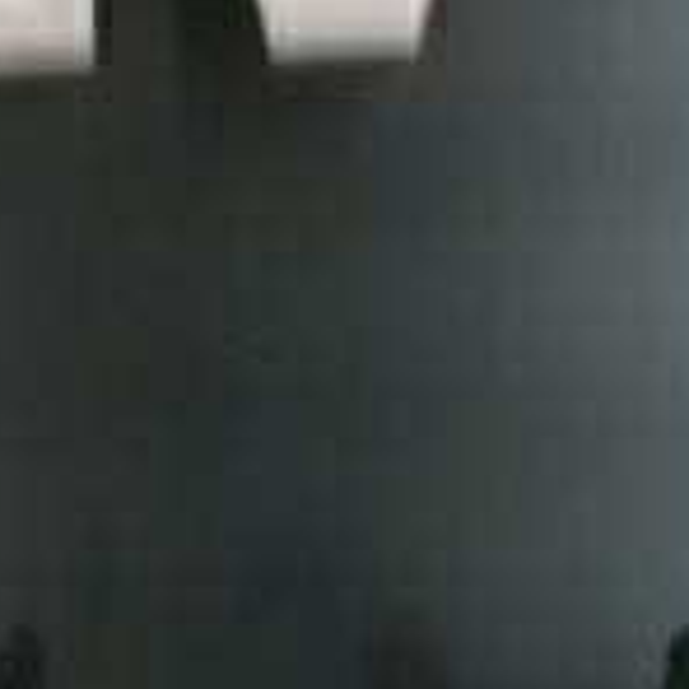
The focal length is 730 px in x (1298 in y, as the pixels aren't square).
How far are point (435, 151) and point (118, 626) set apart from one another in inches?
3.30

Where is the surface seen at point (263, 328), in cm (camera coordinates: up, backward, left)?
(0.2, -14.8, 1.7)

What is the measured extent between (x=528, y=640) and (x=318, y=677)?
0.04m

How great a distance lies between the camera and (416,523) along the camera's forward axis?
0.486ft

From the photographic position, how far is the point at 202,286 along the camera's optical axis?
148mm

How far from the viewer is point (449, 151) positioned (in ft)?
0.49

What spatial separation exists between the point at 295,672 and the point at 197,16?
7.7 centimetres

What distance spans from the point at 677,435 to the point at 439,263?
0.05 metres

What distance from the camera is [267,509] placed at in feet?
0.48

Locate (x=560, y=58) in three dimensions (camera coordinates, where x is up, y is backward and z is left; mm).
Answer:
(32, -149, -43)

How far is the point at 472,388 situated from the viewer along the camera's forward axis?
14.8cm

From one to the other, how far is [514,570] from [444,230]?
0.04 metres

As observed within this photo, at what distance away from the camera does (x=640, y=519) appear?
14.9cm

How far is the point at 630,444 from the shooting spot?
0.488 feet

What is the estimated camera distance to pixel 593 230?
14.9cm

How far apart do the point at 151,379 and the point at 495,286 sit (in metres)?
0.07

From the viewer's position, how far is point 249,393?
0.485ft

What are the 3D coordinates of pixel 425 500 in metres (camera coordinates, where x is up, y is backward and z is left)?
(-0.018, -0.148, -0.016)
